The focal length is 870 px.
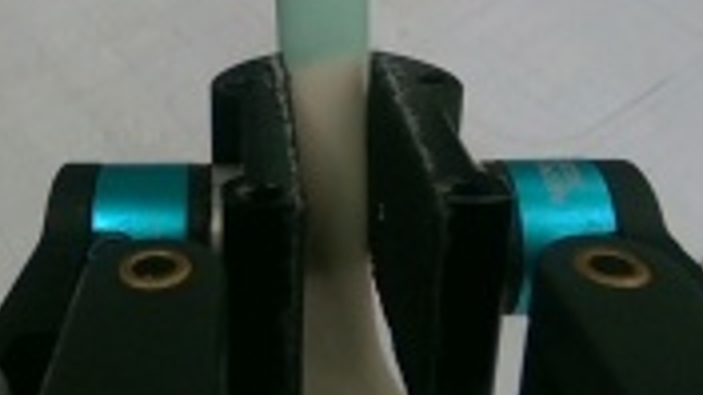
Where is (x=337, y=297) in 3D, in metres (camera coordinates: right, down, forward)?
(-0.002, 0.011, 0.099)

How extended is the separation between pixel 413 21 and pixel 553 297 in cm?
28.0

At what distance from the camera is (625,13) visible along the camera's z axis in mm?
344

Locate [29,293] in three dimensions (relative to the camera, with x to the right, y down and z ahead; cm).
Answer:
(-2.7, 0.8, 7.2)

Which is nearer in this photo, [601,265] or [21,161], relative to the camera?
[601,265]

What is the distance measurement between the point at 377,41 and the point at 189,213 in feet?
0.855

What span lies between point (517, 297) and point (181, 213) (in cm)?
3.0

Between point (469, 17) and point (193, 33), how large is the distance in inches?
4.22

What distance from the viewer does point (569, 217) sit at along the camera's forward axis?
78 mm

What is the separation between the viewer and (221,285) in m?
0.065

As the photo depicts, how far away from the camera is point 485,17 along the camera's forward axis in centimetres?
34.0

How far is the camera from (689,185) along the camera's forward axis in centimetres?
29.2

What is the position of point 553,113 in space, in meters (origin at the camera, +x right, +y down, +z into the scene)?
(0.068, -0.030, 0.310)

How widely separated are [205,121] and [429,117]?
22.5 cm

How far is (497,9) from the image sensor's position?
34.4 cm

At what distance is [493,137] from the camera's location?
30.2 cm

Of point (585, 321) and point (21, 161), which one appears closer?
point (585, 321)

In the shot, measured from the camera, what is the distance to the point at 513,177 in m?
0.081

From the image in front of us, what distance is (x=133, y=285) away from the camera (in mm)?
65

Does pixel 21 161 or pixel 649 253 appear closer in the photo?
pixel 649 253

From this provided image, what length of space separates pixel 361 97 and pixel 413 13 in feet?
0.824
